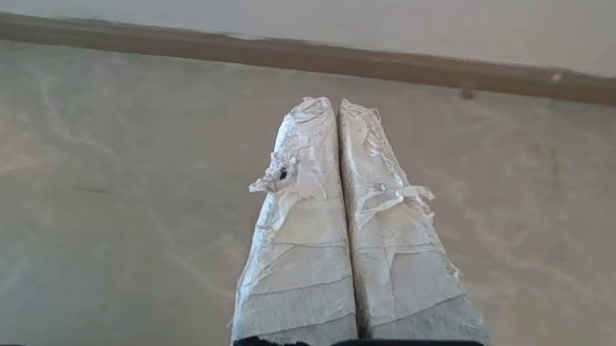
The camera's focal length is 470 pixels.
- line length the surface at (26, 66) to the surface at (614, 4): 38.7 inches
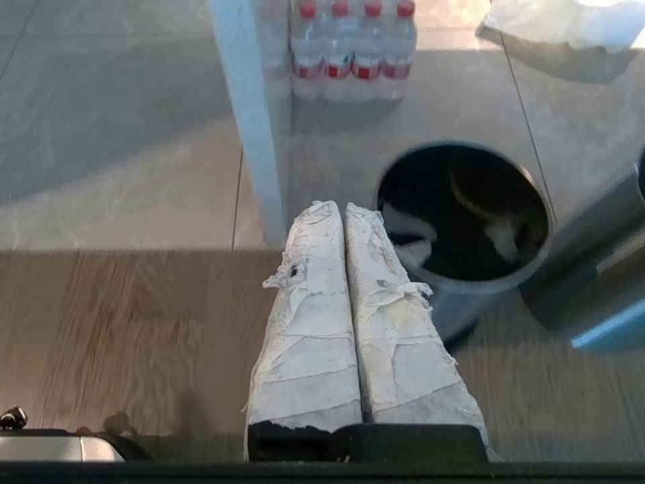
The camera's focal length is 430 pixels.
- line length the surface at (258, 173) to the surface at (209, 434): 15.8 inches
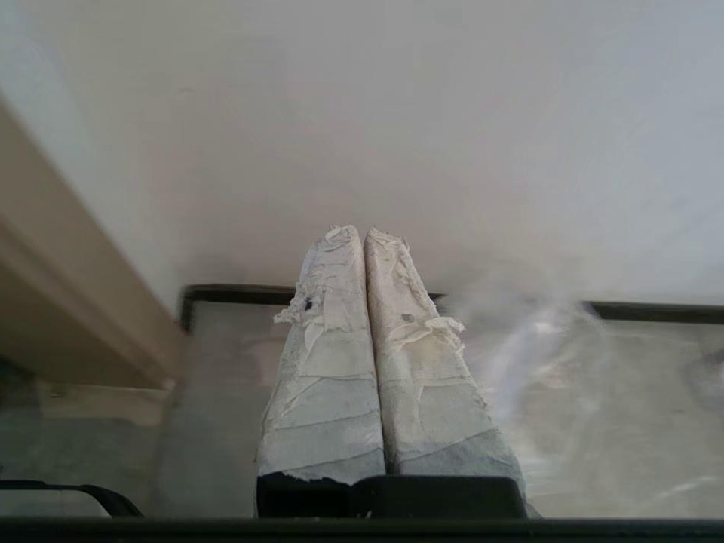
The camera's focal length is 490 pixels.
- line length the surface at (670, 426) to the surface at (442, 235): 18.7 inches
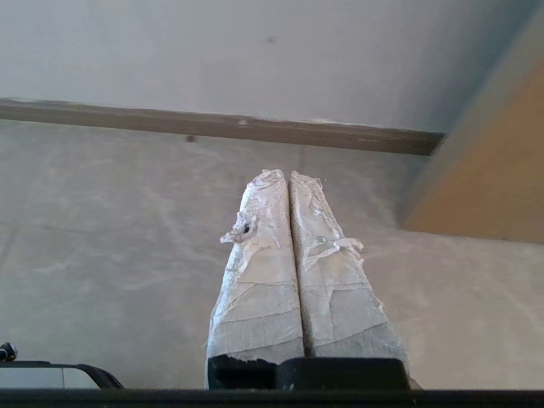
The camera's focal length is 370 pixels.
- line length the surface at (332, 191) to the surface at (470, 222): 10.8 inches
